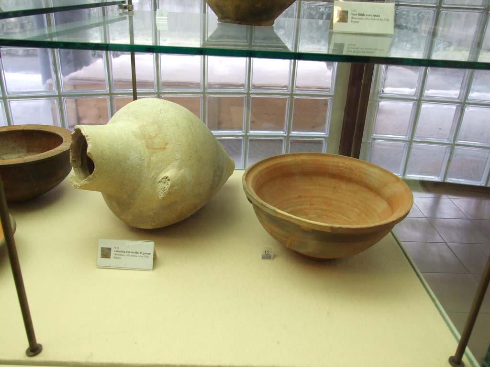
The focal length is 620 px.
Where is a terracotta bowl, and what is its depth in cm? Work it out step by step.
Position in the image: (326, 201)
Edge pixels: (245, 192), (407, 211)
Size in pixels = √((407 − 245)² + (211 − 192)²) = 163 px
True size ≈ 28.5 cm
Distance from the camera = focal length × true size ÷ size in pixels = 620 × 28.5 ÷ 163 = 108.4 cm
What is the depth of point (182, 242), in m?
1.06
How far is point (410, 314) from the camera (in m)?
0.93
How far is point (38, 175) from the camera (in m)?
1.10
